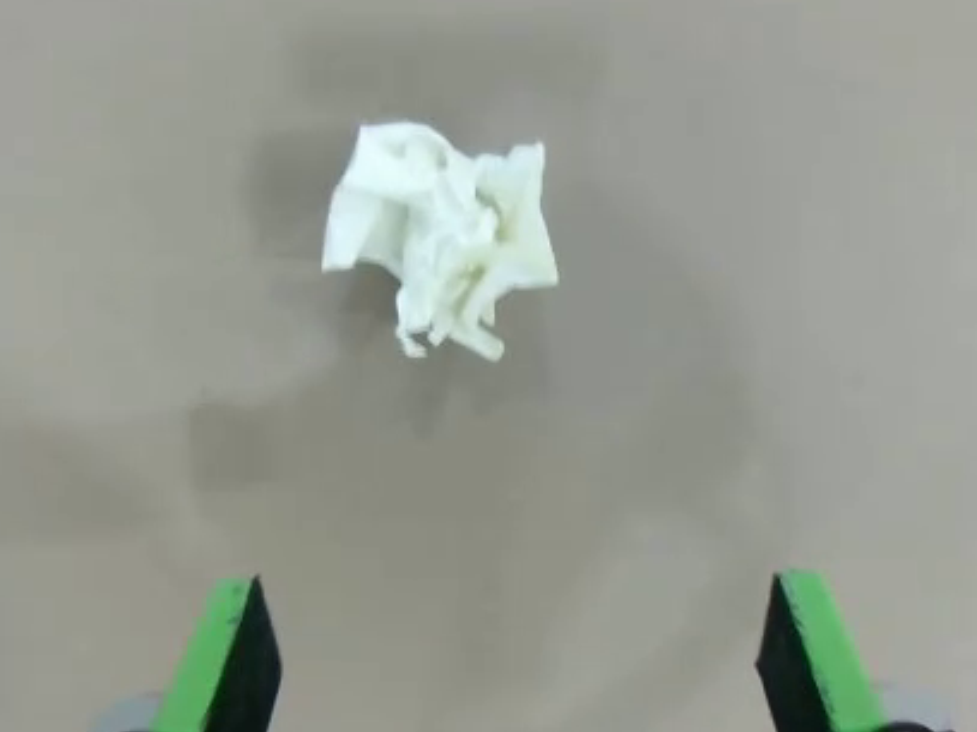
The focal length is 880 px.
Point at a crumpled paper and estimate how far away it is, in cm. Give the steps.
Location: (442, 234)
Opposite edges: (325, 234), (553, 248)
Span in pixels = sqrt((553 - 325)^2 + (248 - 234)^2) = 228 px
True span: about 5.7 cm
Depth = focal length * true span / span in pixels = 880 * 5.7 / 228 = 22.0 cm
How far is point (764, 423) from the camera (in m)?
0.25
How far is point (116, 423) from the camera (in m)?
0.23
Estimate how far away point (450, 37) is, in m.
0.22
